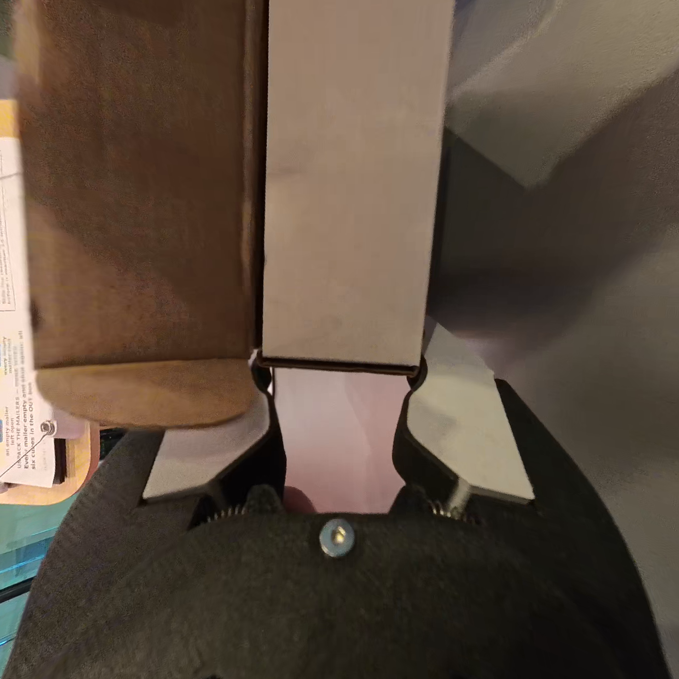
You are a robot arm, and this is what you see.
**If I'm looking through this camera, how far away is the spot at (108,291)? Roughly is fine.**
approximately 6cm

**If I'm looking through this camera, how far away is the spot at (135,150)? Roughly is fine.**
approximately 6cm

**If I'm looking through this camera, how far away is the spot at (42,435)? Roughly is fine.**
approximately 23cm

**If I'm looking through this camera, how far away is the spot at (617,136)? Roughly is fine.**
approximately 10cm

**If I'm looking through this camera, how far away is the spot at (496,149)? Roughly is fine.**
approximately 14cm

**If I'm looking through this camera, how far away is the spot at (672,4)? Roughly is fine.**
approximately 9cm

